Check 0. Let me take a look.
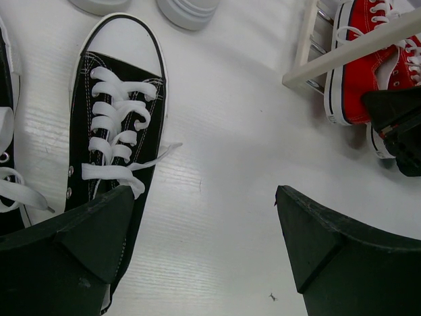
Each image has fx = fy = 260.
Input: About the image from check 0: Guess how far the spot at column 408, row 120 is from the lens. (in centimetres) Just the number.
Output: 26.9
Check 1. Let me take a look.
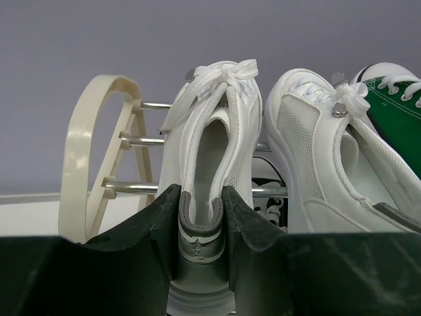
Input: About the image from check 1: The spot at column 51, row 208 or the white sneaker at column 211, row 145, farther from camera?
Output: spot at column 51, row 208
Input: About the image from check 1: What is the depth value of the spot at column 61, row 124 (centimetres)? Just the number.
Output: 47.0
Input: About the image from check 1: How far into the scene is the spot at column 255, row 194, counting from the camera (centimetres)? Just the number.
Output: 21.6
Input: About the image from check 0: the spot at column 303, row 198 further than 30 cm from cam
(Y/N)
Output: N
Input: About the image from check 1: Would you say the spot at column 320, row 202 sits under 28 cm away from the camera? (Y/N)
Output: Y
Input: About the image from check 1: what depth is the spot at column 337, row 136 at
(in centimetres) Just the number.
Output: 15.2
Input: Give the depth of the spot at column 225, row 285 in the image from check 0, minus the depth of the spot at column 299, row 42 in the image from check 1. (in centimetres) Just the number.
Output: -9.2
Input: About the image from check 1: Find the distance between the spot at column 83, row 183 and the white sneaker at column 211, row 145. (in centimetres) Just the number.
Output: 8.1
